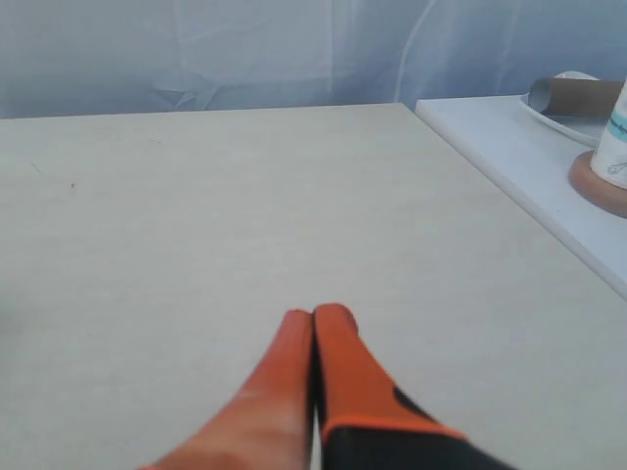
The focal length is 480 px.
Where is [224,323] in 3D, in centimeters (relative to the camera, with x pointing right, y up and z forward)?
(-6.5, -8.2, 36.3)

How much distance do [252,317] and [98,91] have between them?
477mm

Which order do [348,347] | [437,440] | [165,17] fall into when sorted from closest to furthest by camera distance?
[437,440] → [348,347] → [165,17]

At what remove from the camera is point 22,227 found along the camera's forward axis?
0.435 metres

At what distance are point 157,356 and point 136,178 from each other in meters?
0.244

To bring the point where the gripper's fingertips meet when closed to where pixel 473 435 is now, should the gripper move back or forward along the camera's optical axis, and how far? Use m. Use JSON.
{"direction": "forward", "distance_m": 0.185}

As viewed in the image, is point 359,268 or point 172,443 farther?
point 359,268

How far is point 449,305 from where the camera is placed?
1.303 feet

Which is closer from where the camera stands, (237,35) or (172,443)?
(172,443)

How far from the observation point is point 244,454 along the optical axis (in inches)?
2.45

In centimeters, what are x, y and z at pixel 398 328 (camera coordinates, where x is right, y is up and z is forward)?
(6.6, -8.8, 37.3)

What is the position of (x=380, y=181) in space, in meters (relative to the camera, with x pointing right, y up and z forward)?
(0.079, 0.037, 0.554)

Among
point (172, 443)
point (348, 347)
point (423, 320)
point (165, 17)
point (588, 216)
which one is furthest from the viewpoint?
point (165, 17)

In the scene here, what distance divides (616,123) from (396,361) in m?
0.353

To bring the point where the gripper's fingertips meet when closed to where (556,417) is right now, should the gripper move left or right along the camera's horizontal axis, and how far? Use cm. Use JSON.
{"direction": "right", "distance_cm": 16.0}

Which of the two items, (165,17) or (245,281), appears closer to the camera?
(245,281)

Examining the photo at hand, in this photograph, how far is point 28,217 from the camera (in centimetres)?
44.8

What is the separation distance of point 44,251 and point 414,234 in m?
0.333

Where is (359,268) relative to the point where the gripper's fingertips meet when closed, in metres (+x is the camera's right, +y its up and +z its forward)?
(0.040, -0.015, 0.306)

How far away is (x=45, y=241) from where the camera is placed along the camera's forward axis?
423 mm

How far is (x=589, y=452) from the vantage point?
0.990 feet

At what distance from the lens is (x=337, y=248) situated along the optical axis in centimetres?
44.8

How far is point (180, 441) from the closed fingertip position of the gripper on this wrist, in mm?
209

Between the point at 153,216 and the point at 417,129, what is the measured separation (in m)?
0.390

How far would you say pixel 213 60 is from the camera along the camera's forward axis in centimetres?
69.7

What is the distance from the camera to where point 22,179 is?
499mm

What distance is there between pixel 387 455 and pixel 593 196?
54.9 cm
